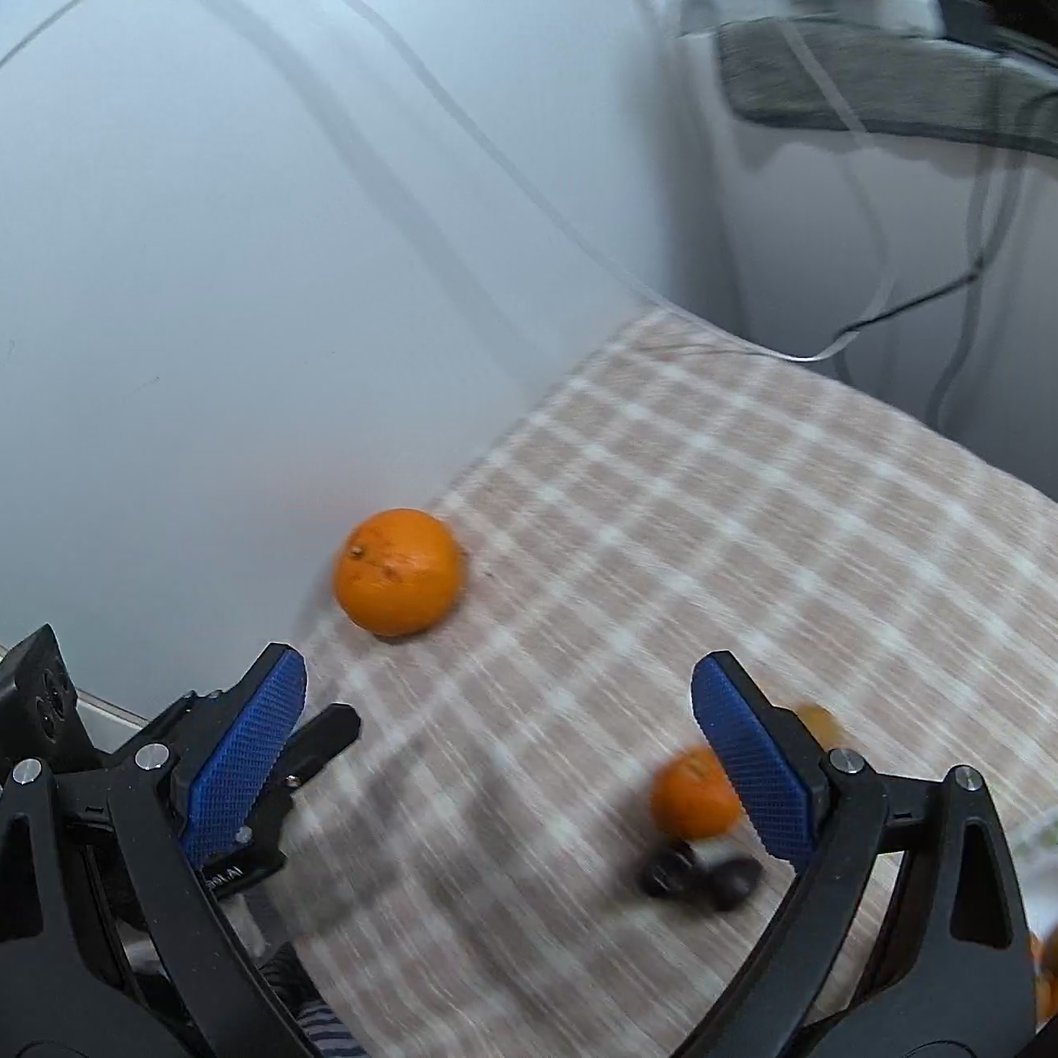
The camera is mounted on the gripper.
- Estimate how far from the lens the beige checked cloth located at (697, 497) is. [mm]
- 251mm.
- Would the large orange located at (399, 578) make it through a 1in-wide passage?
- Nope.
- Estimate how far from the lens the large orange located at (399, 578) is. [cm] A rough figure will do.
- 25cm.
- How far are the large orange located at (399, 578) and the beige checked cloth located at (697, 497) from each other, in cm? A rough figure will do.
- 16cm.
